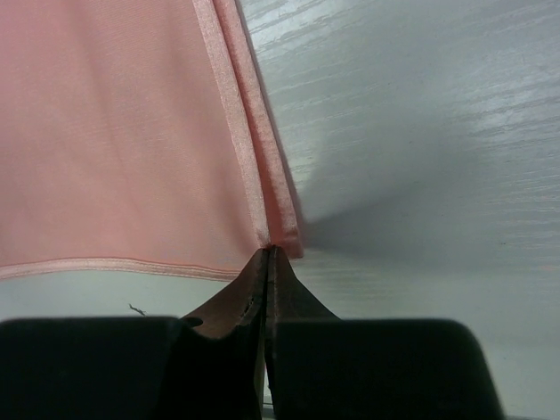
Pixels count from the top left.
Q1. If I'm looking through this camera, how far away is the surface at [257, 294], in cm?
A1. 9.4 centimetres

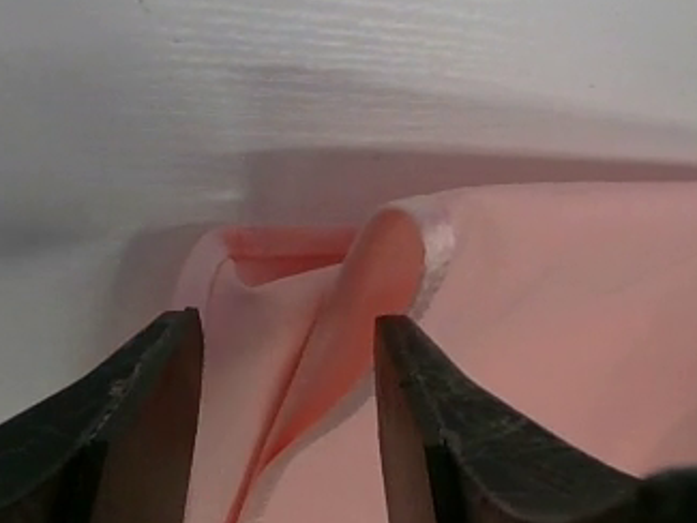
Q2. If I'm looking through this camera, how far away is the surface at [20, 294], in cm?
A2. 16.7 centimetres

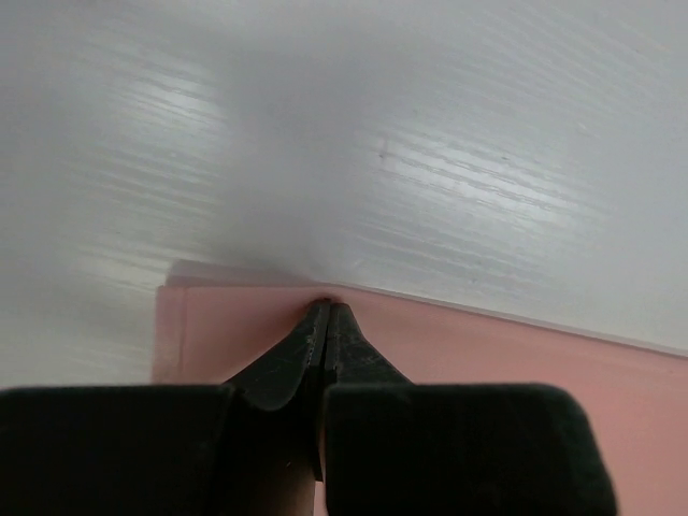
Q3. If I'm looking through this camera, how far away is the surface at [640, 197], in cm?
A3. 15.2 centimetres

